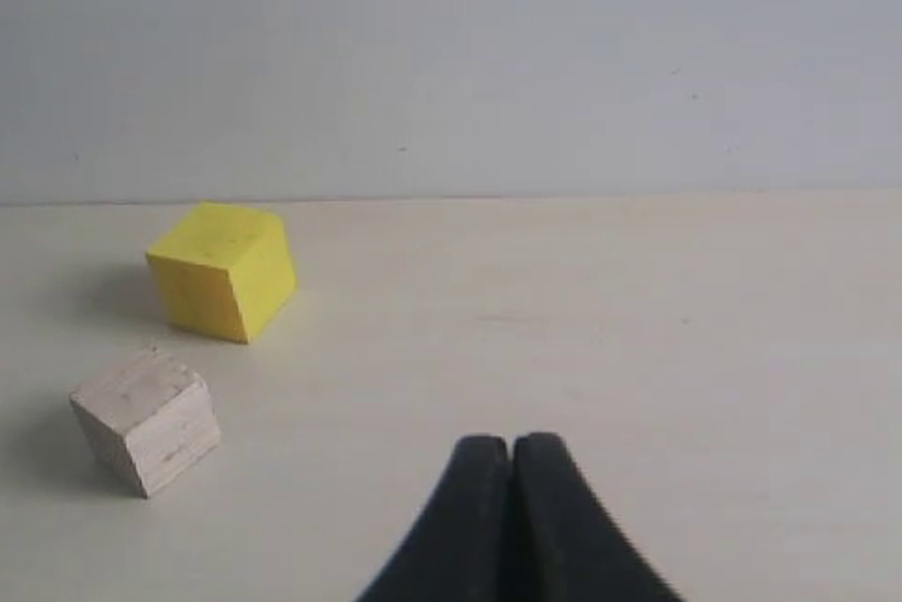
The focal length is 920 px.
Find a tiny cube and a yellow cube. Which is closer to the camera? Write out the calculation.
Tiny cube: pixel (148, 418), depth ≈ 46.8 cm
Yellow cube: pixel (222, 269), depth ≈ 54.6 cm
Depths: 46.8 < 54.6
Closer: tiny cube
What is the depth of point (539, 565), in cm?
8.5
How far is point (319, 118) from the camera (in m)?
0.667
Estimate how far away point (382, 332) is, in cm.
58.2
